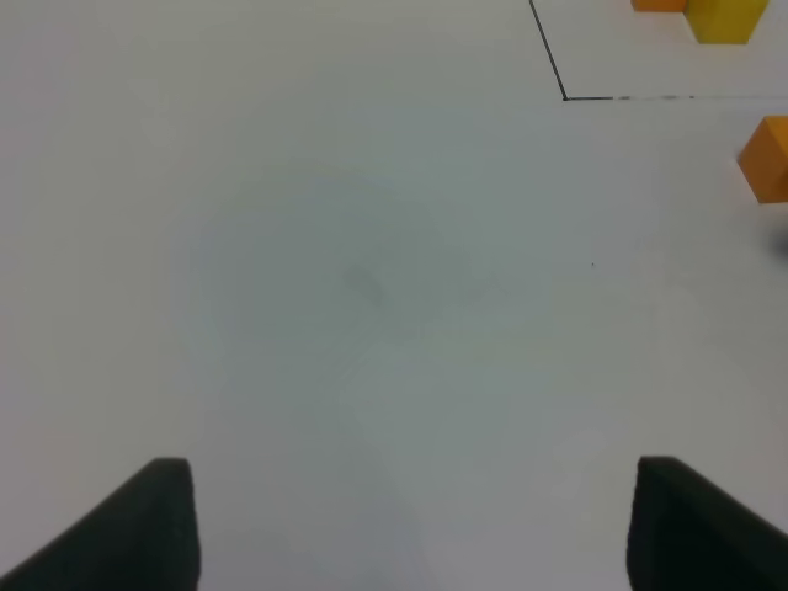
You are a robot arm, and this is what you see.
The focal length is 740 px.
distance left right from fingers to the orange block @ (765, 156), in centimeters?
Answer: 22.5 right
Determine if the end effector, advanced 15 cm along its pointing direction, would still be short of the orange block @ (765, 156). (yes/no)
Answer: Yes.
